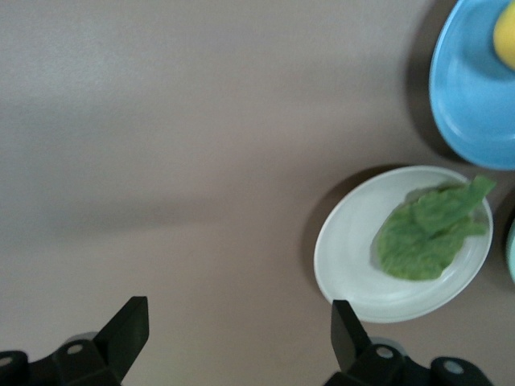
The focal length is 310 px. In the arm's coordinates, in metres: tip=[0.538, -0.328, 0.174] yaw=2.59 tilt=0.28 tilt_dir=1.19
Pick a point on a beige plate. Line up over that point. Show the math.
Beige plate: pixel (354, 249)
Spot straight below the gripper: (241, 195)
Gap right in the image ≈ 0.128 m
Gap up in the image ≈ -0.072 m
Image right, in the arm's axes = (cos(yaw), sin(yaw)) = (cos(2.59), sin(2.59)) = (-0.852, 0.524)
Image up, in the arm's axes = (-sin(yaw), cos(yaw)) = (-0.524, -0.852)
Move = gap right * image right + gap up * image up = 0.128 * (-0.852, 0.524) + (-0.072) * (-0.524, -0.852) = (-0.071, 0.128) m
Goal = tip + move = (0.538, -0.328) + (-0.071, 0.128) = (0.467, -0.200) m
Distance to move = sqrt((-0.071)^2 + 0.128^2) = 0.146 m
Lined up before the move (within 0.02 m)? 0.146 >= 0.02, so no
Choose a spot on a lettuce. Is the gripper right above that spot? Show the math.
Lettuce: pixel (431, 234)
Spot straight below the gripper: (241, 195)
Gap right in the image ≈ 0.210 m
Gap up in the image ≈ -0.052 m
Image right, in the arm's axes = (cos(yaw), sin(yaw)) = (cos(2.59), sin(2.59)) = (-0.852, 0.524)
Image up, in the arm's axes = (-sin(yaw), cos(yaw)) = (-0.524, -0.852)
Move = gap right * image right + gap up * image up = 0.210 * (-0.852, 0.524) + (-0.052) * (-0.524, -0.852) = (-0.152, 0.154) m
Goal = tip + move = (0.538, -0.328) + (-0.152, 0.154) = (0.386, -0.174) m
Distance to move = sqrt((-0.152)^2 + 0.154^2) = 0.216 m
Lined up (within 0.02 m)? 0.216 >= 0.02, so no
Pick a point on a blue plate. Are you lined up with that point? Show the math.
Blue plate: pixel (467, 96)
Spot straight below the gripper: (241, 195)
Gap right in the image ≈ 0.223 m
Gap up in the image ≈ 0.095 m
Image right, in the arm's axes = (cos(yaw), sin(yaw)) = (cos(2.59), sin(2.59)) = (-0.852, 0.524)
Image up, in the arm's axes = (-sin(yaw), cos(yaw)) = (-0.524, -0.852)
Move = gap right * image right + gap up * image up = 0.223 * (-0.852, 0.524) + 0.095 * (-0.524, -0.852) = (-0.240, 0.036) m
Goal = tip + move = (0.538, -0.328) + (-0.240, 0.036) = (0.298, -0.292) m
Distance to move = sqrt((-0.240)^2 + 0.036^2) = 0.243 m
Lined up (within 0.02 m)? 0.243 >= 0.02, so no
